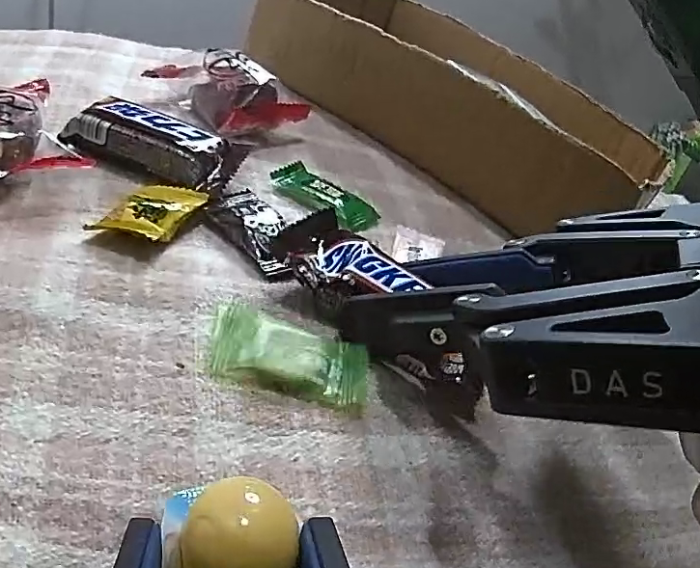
Input: Point column 573, row 96 or point column 683, row 360: which one is nearer the camera?
Output: Point column 683, row 360
Input: Range to point column 277, row 554? Give it in inches.
Output: Approx. 4.0 inches
Input: If I'm looking through this camera, how far away is point column 624, row 108? Give it in inches.
Output: Approx. 35.7 inches
Input: Out of point column 675, row 161 and point column 240, row 34, which one is the farther away?
Output: Point column 675, row 161
Input: how far is it point column 683, row 360 to point column 240, row 34
Give it in inches.
Output: Approx. 29.2 inches
Input: How far away does point column 426, row 413 sit from the point where this was shot? Give it in inches.
Output: Approx. 6.9 inches
Input: Measure point column 426, row 413 to point column 624, row 108, straight line. Give it in inches.
Output: Approx. 36.5 inches
